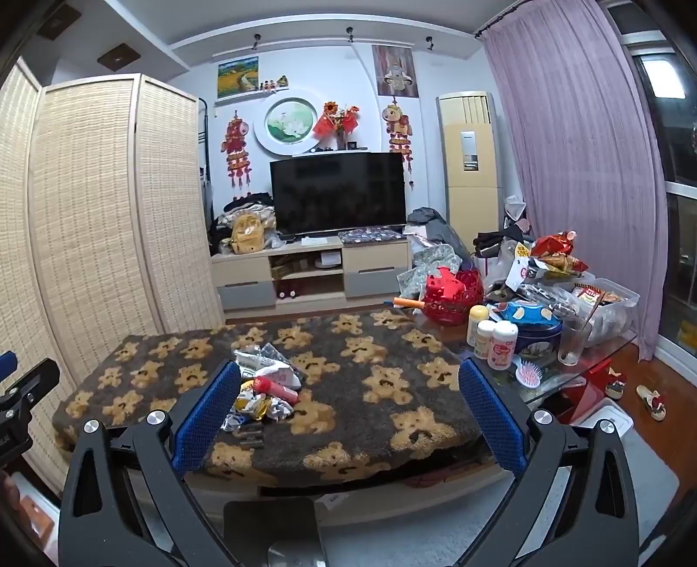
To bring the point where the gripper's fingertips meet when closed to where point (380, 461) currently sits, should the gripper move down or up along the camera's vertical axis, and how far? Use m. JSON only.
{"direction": "down", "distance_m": 0.253}

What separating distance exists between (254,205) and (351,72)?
1524 mm

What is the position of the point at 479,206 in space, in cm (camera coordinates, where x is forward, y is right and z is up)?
(186.3, 103.4, 62.7)

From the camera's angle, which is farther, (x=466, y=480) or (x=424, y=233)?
(x=424, y=233)

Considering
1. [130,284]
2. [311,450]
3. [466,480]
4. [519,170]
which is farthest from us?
[519,170]

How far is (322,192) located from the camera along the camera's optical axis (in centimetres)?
205.1

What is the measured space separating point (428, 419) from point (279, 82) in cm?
260.9

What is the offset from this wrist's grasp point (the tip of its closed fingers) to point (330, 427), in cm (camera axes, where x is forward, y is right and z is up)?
(29.5, -3.2, -20.9)

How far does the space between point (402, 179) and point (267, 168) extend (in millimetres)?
1157

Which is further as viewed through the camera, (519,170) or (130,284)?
(519,170)

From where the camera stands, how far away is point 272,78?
1.806m

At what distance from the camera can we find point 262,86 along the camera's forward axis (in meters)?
1.821

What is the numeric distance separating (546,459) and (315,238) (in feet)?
6.812

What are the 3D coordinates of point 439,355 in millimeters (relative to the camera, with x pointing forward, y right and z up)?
(601, 220, -165)

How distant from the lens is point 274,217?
2.021 m

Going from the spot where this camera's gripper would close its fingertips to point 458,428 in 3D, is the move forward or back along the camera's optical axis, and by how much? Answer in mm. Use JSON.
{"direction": "forward", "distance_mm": 256}

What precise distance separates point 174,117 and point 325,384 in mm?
1341

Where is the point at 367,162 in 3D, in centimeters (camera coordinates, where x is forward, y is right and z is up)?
(203.3, 16.0, 101.9)

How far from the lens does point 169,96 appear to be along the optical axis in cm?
80.7

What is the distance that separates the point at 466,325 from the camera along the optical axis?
0.732 metres

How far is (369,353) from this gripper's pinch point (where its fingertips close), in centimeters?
53.6

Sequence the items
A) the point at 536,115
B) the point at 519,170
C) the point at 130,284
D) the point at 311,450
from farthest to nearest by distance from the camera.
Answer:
the point at 519,170 > the point at 536,115 > the point at 130,284 > the point at 311,450

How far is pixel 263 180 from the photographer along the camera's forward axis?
6.928ft

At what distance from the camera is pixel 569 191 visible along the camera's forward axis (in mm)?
1297

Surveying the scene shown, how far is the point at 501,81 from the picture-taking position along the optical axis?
152.0 cm

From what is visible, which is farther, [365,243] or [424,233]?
[424,233]

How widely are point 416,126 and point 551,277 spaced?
2038 mm
